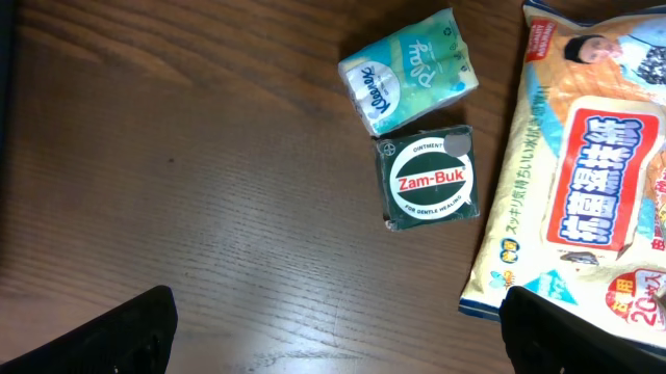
Along the gripper's pointing direction, would the green packet at [408, 74] lie beyond a 3in advance? True or false?
True.
The green packet at [408, 74], relative to the gripper: left side or right side? Answer in a sentence.
With respect to the fingers, the green packet at [408, 74] is located on the right.
